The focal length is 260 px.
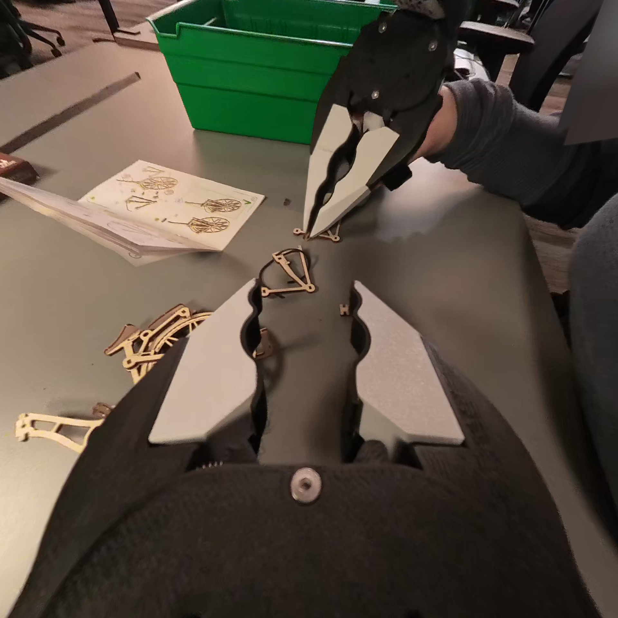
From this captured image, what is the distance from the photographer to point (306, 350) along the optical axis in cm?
18.7

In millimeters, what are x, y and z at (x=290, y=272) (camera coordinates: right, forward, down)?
(-15, 217, -31)

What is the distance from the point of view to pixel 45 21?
2.812 meters

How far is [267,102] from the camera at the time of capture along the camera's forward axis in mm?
307

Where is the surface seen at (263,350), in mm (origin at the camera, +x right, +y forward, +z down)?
(-31, 179, 28)

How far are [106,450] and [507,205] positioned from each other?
39.5cm

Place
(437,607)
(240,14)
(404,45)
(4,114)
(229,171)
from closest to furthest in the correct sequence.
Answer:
1. (437,607)
2. (404,45)
3. (229,171)
4. (4,114)
5. (240,14)

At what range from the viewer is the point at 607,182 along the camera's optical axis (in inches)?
10.30

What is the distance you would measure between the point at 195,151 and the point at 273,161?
3.84 inches

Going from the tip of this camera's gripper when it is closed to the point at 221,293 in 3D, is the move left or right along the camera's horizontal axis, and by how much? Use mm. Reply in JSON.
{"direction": "left", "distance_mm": 71}

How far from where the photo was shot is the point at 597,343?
147 millimetres

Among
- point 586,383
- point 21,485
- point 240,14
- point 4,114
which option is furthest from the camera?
point 240,14

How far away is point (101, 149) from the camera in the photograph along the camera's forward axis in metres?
0.312

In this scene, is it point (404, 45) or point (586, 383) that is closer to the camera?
point (586, 383)

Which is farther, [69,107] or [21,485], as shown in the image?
[69,107]

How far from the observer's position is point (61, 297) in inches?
7.82

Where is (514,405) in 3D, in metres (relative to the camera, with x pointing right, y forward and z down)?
(0.138, 0.174, 0.064)

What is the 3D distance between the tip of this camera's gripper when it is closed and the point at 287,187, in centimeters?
18.9

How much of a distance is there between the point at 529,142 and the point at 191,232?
34.3 centimetres

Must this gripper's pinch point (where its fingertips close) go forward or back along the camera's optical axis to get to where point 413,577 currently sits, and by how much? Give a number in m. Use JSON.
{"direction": "back", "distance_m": 0.112}

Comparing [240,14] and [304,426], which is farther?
[240,14]

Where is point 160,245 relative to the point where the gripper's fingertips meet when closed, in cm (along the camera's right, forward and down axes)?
(-9.9, 1.9, -2.7)

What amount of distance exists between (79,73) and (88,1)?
17.468 feet

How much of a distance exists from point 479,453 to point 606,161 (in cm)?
36.7

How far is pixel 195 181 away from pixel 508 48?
84.3cm

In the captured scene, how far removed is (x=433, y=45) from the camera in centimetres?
17.5

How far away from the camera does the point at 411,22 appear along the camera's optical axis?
0.582 ft
